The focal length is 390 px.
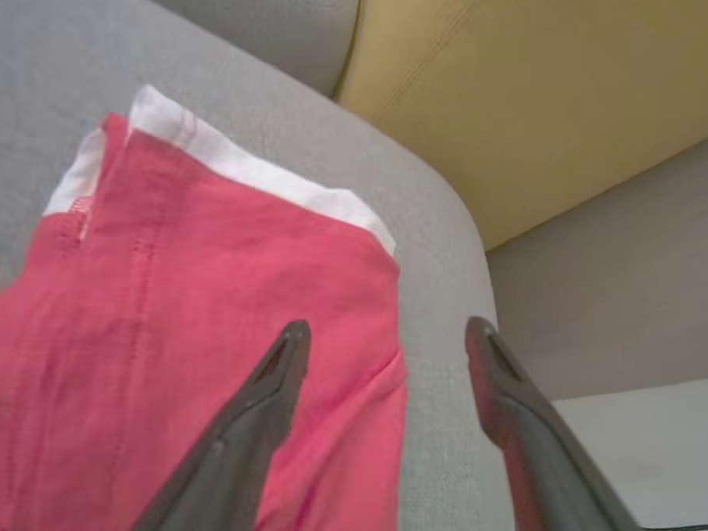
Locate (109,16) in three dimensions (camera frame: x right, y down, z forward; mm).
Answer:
(-131, -134, 222)

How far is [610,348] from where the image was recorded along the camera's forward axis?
1.300ft

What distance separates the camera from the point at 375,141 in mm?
329

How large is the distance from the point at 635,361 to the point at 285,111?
0.46 meters

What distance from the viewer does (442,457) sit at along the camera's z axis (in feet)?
0.73

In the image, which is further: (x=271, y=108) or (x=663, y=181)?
(x=663, y=181)

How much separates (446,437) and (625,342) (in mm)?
277

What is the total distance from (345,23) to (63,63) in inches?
12.68

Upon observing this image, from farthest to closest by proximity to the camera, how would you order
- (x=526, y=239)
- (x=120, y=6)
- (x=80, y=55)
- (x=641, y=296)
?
(x=526, y=239), (x=641, y=296), (x=120, y=6), (x=80, y=55)

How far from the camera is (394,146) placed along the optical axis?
1.147 ft

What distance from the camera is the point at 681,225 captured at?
0.36 metres

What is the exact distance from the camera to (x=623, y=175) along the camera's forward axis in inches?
16.29

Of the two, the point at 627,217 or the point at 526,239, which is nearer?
the point at 627,217

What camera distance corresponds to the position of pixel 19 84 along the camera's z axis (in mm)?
174

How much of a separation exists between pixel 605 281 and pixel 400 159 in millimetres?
274

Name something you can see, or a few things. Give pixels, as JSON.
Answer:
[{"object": "folded red garment", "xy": [192, 314]}]

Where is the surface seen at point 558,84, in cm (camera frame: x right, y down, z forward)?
(17.5, -15.5, 33.0)

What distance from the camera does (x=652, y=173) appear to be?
15.85 inches
